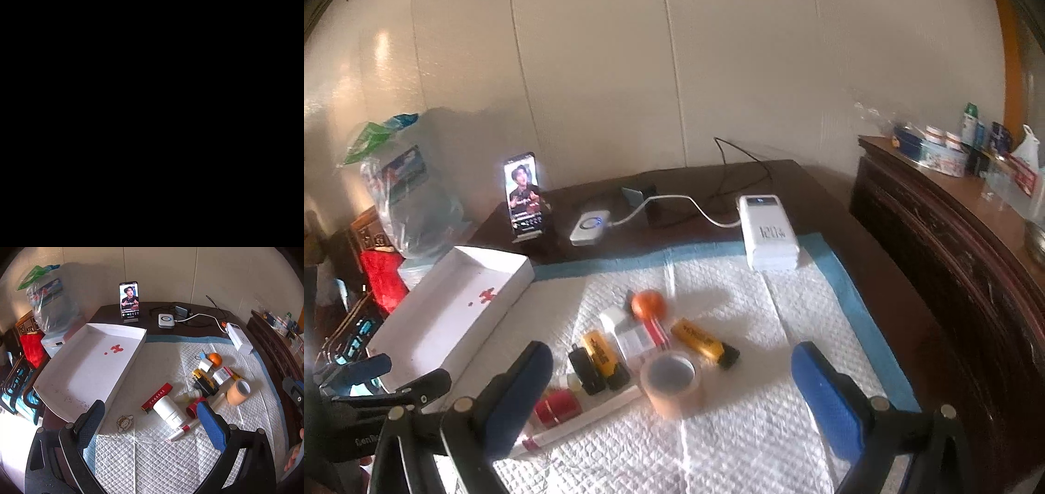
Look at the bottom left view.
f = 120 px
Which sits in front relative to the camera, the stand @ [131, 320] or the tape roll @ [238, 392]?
The tape roll.

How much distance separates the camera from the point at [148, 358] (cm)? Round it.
31 centimetres.

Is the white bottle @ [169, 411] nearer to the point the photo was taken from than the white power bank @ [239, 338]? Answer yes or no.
Yes.

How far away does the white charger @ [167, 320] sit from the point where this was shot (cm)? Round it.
41 centimetres.

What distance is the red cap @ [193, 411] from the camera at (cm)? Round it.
20 centimetres.

